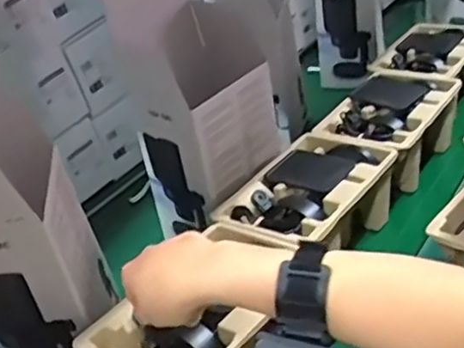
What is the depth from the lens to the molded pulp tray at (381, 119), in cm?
95.4
